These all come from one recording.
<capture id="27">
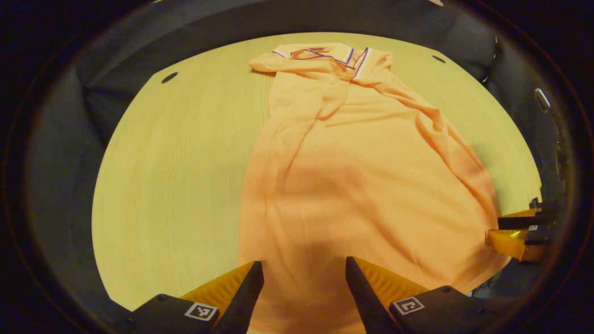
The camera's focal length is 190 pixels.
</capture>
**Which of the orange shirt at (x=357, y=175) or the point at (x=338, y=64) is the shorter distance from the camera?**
Weighing the orange shirt at (x=357, y=175) against the point at (x=338, y=64) for camera distance, the nearer is the orange shirt at (x=357, y=175).

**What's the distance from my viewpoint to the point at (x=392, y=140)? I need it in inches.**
Looking through the camera, the point at (x=392, y=140) is about 7.5 in away.

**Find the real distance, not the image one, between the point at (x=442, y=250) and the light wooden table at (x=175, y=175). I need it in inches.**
Straight-line distance, the point at (x=442, y=250) to the light wooden table at (x=175, y=175): 13.1 in.

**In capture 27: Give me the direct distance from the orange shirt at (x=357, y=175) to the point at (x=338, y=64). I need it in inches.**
The estimated distance from the point at (x=338, y=64) to the orange shirt at (x=357, y=175) is 8.4 in.

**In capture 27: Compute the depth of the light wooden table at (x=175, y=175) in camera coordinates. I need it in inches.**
The light wooden table at (x=175, y=175) appears at a camera distance of 8.0 in.

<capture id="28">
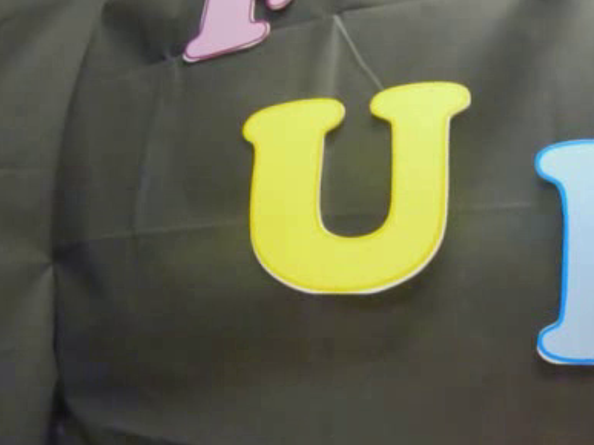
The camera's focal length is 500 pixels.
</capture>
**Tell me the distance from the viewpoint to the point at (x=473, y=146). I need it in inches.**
The point at (x=473, y=146) sits 28.4 in from the camera.

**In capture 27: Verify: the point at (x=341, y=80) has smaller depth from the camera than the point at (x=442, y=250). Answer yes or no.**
no

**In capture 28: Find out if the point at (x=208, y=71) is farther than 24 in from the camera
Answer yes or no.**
yes

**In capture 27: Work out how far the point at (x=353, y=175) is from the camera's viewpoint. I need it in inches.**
The point at (x=353, y=175) is at a depth of 6.8 in.

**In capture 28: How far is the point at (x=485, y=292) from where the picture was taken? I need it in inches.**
From where the picture was taken, the point at (x=485, y=292) is about 24.9 in away.

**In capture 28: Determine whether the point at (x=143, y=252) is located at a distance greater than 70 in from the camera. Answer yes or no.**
no

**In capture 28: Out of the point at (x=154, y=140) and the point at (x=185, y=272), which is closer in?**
In the depth comparison of the point at (x=154, y=140) and the point at (x=185, y=272), the closer one is the point at (x=185, y=272).

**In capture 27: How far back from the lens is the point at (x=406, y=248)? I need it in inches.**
The estimated depth of the point at (x=406, y=248) from the camera is 5.1 in.

